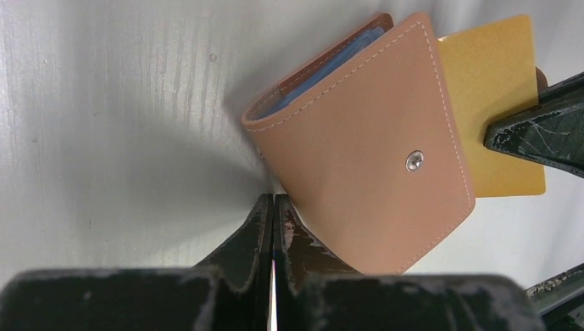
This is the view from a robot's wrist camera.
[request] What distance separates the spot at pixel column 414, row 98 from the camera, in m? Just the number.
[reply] 0.134
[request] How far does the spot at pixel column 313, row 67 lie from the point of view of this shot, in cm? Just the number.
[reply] 13.9
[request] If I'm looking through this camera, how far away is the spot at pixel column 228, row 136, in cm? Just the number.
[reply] 13.3
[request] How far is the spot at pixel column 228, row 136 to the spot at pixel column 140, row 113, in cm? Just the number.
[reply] 3.2
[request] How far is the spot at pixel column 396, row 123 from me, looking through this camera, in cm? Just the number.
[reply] 13.4
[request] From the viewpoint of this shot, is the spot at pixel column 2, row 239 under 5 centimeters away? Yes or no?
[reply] No.
